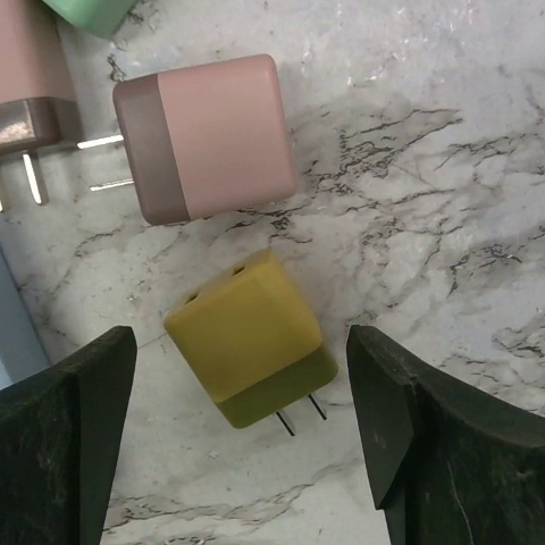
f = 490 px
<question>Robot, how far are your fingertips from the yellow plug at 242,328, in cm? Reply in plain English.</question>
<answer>Straight-line range from the fingertips to the yellow plug at 242,328: 0.3 cm.</answer>
